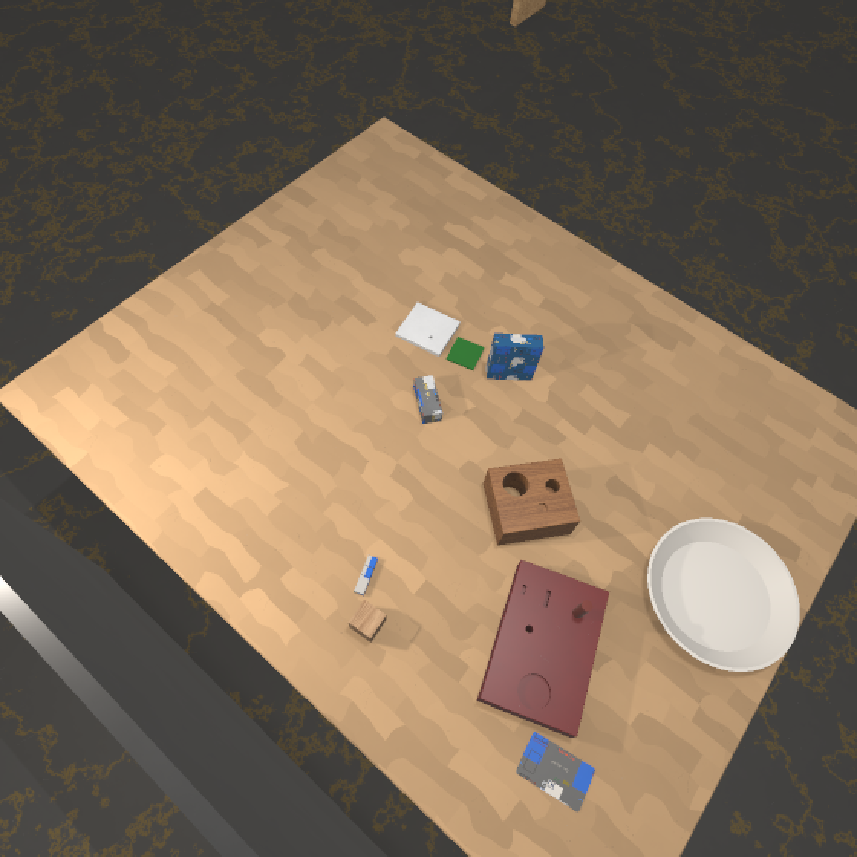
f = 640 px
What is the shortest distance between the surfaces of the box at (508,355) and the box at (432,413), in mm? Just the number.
91
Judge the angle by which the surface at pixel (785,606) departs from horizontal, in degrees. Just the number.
43
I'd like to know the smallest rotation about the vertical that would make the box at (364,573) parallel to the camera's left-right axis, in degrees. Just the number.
71
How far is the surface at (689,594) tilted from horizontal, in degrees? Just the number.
0
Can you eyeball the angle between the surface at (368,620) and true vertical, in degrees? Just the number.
89
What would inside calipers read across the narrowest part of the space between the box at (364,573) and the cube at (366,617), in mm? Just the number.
13
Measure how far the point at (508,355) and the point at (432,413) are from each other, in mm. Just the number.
150
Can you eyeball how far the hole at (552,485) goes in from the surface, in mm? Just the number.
29
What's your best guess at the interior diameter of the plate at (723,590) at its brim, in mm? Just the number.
203
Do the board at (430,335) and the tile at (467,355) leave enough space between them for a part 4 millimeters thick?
yes
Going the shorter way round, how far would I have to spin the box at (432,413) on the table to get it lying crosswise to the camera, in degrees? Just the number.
77
